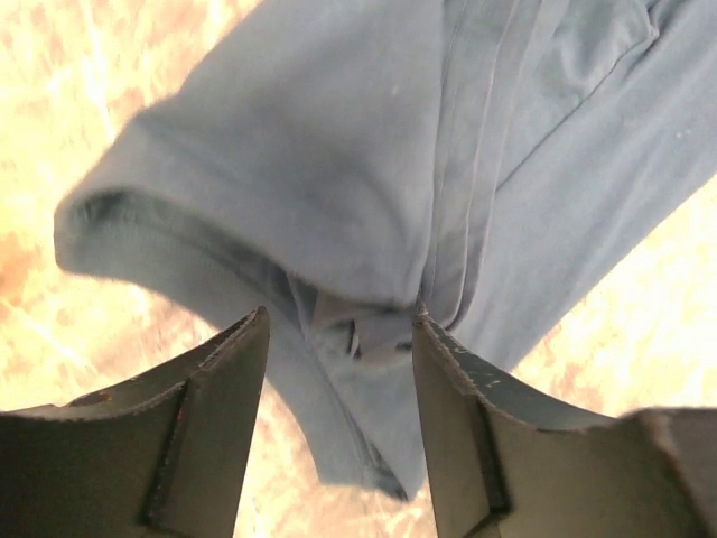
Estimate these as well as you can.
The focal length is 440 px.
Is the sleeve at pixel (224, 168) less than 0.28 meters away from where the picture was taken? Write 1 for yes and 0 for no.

1

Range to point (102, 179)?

0.167 meters

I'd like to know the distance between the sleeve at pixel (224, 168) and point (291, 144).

0.029 meters

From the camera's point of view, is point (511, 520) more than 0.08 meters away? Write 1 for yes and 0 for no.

0

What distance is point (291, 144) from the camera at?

0.180 meters

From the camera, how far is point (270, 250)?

0.176 meters

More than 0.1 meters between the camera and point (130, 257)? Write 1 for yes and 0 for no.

1

